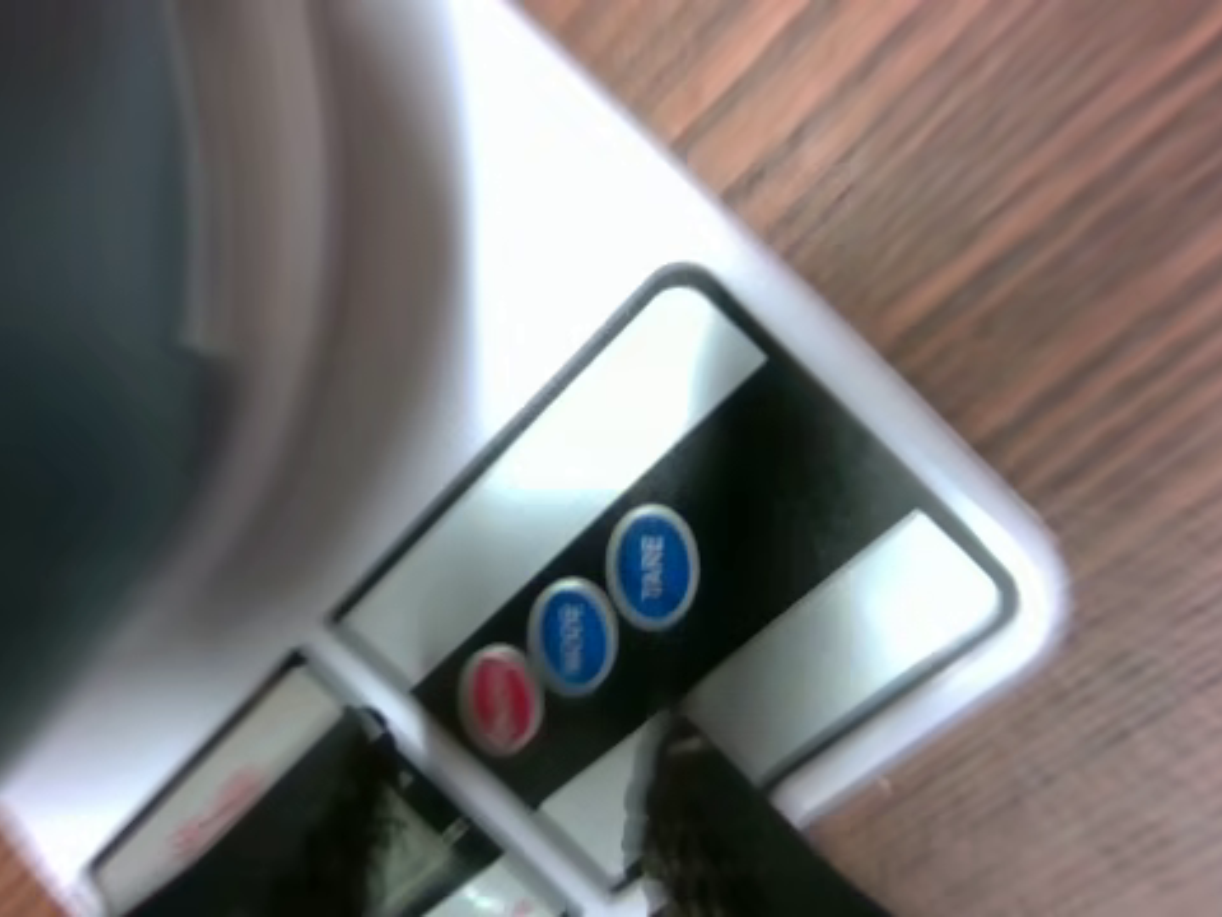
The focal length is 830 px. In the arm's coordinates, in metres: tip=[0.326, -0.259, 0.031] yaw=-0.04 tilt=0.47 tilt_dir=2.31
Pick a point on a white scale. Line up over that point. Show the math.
White scale: pixel (630, 508)
Going straight down, the gripper lands at: (557, 703)
Offset right in the picture ≈ 0.010 m
Offset up in the picture ≈ 0.027 m
Picture right, in the arm's axes = (cos(yaw), sin(yaw)) = (cos(-0.04), sin(-0.04)) = (0.999, -0.040)
Picture up, in the arm's axes = (-sin(yaw), cos(yaw)) = (0.040, 0.999)
Move = offset right × picture right + offset up × picture up = 0.010 × (0.999, -0.040) + 0.027 × (0.040, 0.999) = (0.011, 0.027) m
New position = tip + move = (0.326, -0.259) + (0.011, 0.027) = (0.337, -0.232) m
Length of the move = √(0.011² + 0.027²) = 0.029 m
Lined up before the move (within 0.02 m)? 0.029 ≥ 0.02, so no
